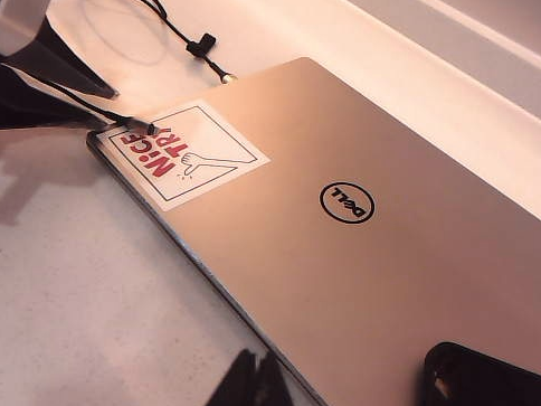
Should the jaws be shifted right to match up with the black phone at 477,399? yes
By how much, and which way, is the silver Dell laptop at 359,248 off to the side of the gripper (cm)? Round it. right by 4 cm
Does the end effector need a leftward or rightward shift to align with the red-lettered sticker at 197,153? left
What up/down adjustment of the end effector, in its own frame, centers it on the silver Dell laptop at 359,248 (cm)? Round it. down by 14 cm
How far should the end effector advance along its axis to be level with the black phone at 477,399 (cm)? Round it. 11 cm
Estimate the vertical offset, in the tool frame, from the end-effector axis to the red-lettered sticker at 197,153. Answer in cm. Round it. down by 10 cm
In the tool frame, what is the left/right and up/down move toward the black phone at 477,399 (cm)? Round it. right by 10 cm, down by 16 cm
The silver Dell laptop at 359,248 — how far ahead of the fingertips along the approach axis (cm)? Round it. 20 cm
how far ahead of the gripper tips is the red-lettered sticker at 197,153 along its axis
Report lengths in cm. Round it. 26 cm
